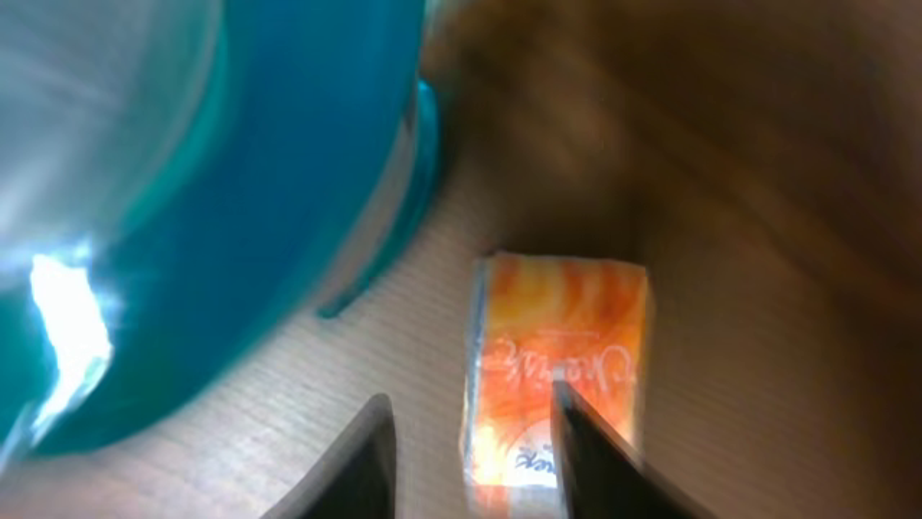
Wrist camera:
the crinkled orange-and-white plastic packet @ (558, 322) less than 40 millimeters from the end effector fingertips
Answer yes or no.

no

